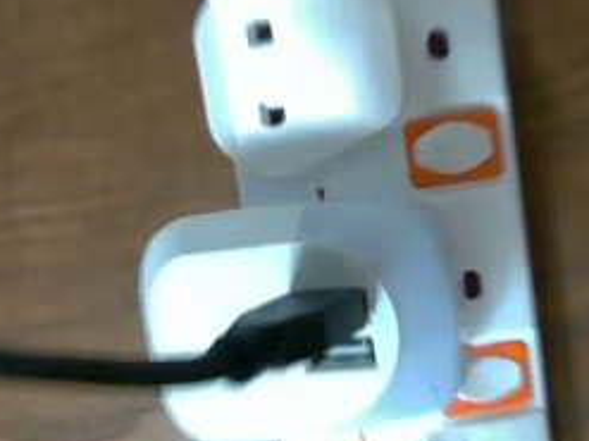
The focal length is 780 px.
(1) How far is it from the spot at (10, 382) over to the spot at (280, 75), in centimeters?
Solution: It's about 13.8 cm.
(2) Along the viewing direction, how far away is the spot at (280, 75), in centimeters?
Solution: Maybe 17.7 cm.
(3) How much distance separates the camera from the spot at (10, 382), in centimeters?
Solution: About 24.6 cm from the camera.
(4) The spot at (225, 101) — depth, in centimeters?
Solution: Roughly 18.1 cm.
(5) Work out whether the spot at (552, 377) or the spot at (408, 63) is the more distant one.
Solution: The spot at (552, 377) is further.
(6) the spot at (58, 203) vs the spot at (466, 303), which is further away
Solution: The spot at (58, 203).
